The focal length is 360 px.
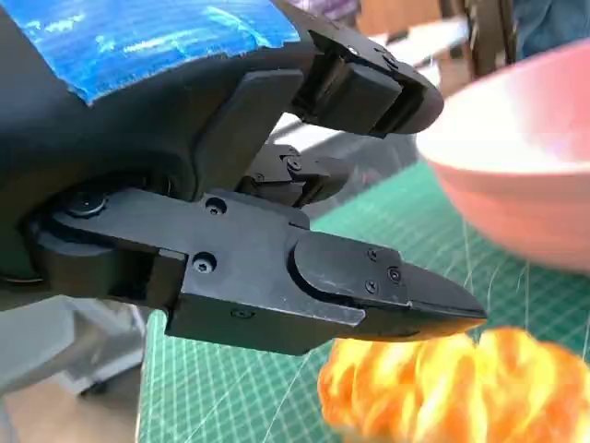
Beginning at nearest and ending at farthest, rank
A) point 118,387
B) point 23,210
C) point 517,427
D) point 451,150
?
point 23,210
point 517,427
point 451,150
point 118,387

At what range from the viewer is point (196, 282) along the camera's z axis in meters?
0.062

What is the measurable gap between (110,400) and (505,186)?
5.210 ft

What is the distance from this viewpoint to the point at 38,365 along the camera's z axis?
3.320 feet

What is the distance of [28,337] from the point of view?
3.315 ft

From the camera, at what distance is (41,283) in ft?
0.214

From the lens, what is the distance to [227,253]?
0.221 feet

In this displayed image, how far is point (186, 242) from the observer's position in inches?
2.52

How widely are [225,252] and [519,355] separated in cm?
12.5

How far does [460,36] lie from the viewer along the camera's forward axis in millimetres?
1088

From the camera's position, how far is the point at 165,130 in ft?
0.200

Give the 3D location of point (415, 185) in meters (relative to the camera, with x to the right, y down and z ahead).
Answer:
(0.130, -0.041, 0.386)

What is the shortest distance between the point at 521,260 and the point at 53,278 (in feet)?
0.848

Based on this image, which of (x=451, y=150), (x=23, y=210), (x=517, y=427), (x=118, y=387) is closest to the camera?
(x=23, y=210)

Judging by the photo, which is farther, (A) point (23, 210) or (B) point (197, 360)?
(B) point (197, 360)

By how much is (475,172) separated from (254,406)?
0.182 metres

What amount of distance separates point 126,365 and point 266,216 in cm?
168.8

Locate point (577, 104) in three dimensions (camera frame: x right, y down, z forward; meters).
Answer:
(0.209, -0.087, 0.263)

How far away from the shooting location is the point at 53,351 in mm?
1018

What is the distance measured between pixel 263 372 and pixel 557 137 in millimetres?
279

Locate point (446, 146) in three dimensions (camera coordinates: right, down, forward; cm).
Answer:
(10.3, -5.2, 24.3)

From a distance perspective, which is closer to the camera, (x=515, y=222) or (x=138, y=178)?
(x=138, y=178)
